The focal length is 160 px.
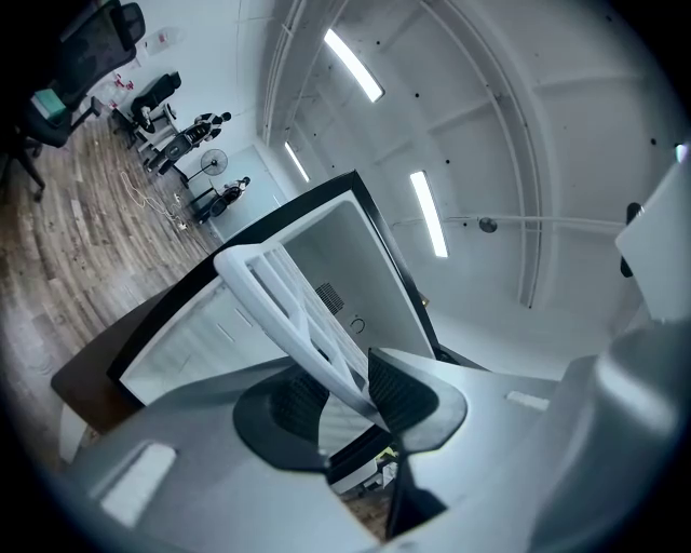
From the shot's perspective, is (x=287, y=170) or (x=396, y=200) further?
(x=287, y=170)

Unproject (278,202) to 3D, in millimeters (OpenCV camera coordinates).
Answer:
(-1939, -1949, 4131)

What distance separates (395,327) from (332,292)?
0.579 ft

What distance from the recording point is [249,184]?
366.0cm

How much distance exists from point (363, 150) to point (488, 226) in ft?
9.22

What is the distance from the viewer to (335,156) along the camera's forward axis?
11.787ft

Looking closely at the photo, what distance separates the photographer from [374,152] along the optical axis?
2754 millimetres

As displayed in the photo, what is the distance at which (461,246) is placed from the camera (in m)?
2.64

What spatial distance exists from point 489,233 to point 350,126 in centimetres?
325.3

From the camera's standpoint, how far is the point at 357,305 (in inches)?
17.31

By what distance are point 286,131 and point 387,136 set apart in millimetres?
2894

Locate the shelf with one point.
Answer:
(281,297)

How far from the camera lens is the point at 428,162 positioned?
6.970 feet

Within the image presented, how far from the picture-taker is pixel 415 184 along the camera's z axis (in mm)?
1713

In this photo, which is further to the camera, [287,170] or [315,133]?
[287,170]

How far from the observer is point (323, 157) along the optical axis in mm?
3937

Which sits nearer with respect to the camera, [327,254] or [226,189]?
[327,254]

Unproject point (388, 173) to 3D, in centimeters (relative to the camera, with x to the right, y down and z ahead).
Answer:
(79.1, -195.3, 287.3)
